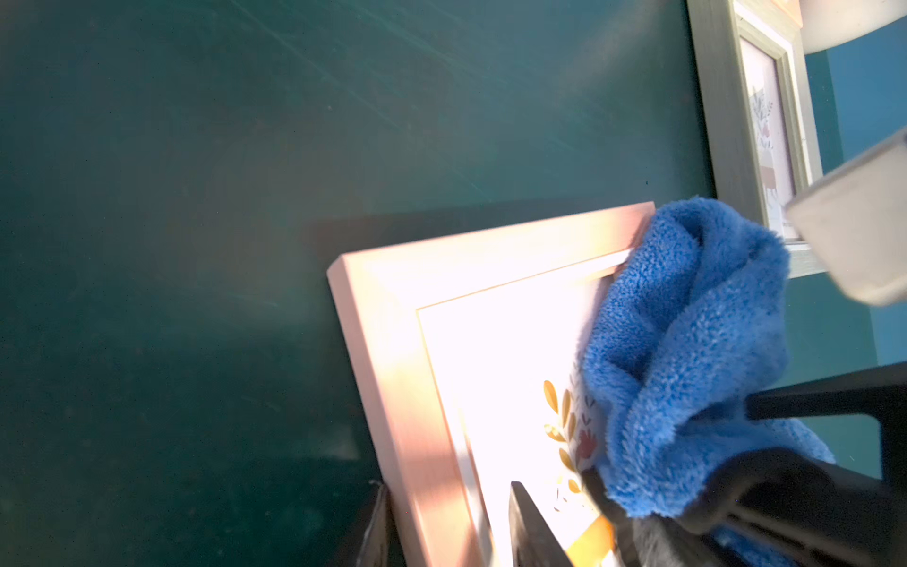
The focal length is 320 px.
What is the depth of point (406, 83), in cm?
11.3
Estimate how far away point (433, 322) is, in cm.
8.8
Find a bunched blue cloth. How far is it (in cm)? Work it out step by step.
Location: (686, 343)
Opposite edges: (657, 210), (717, 469)
Size in the image = √((717 - 657)² + (469 - 210)²) = 266 px
Physical size ≈ 9.0 cm
Distance from the camera = focal length × physical size / size in the image = 320 × 9.0 / 266 = 10.8 cm
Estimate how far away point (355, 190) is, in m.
0.102
